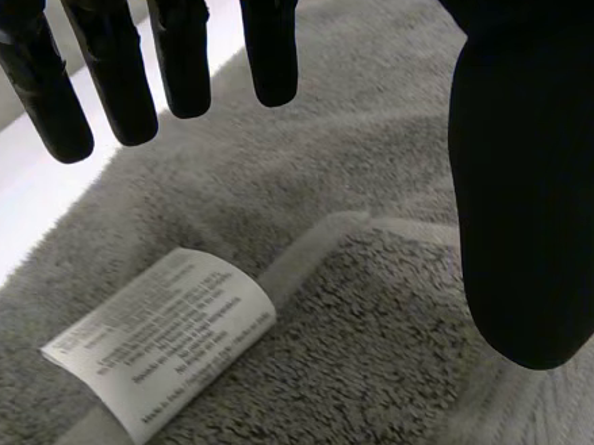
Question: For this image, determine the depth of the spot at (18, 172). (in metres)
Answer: Around 0.420 metres.

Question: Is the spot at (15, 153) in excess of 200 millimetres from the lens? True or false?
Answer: True.

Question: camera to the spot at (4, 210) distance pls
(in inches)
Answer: Around 14.8 inches.

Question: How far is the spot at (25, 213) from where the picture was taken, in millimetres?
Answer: Around 356 millimetres.

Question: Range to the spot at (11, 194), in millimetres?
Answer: Around 393 millimetres.

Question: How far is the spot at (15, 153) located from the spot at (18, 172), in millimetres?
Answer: Around 48 millimetres.

